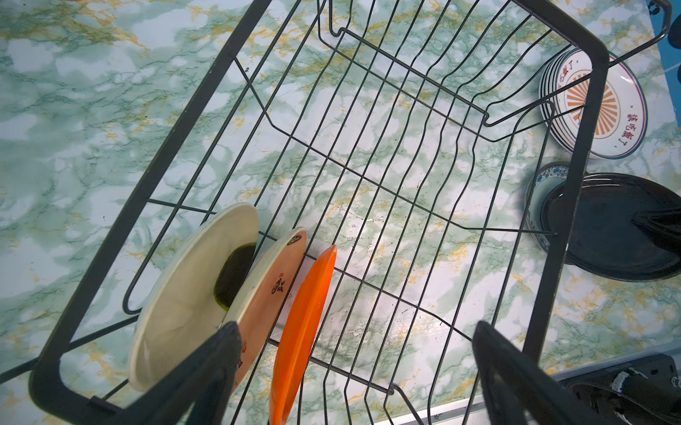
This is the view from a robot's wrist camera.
Moving sideways at a steady speed, the cream plate located at (184, 294) would exit the picture slowest by heading which way, left or right?
A. left
B. right
B.

Which half of the picture (right or left) would you mask so that the part of the cream plate located at (184, 294) disappears?
A. left
B. right
A.

